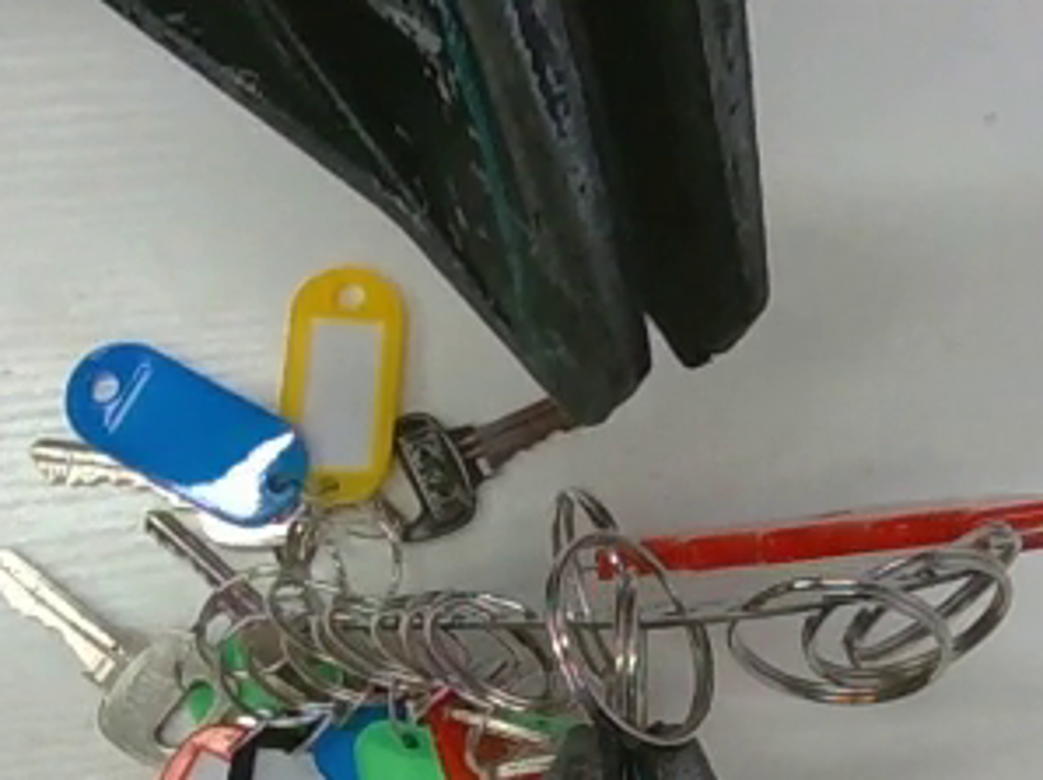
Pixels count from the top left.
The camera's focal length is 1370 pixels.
1. will need to grip the yellow oblong plastic tag at (344, 383), how wide is it
(Unit: inches) Digits only.
0.9
2. Estimate the camera's range to the yellow oblong plastic tag at (344, 383). (Unit: inches) Digits only.
10.4
3. Measure the yellow oblong plastic tag at (344, 383) for me, longest side. (Unit: inches) Digits only.
1.8
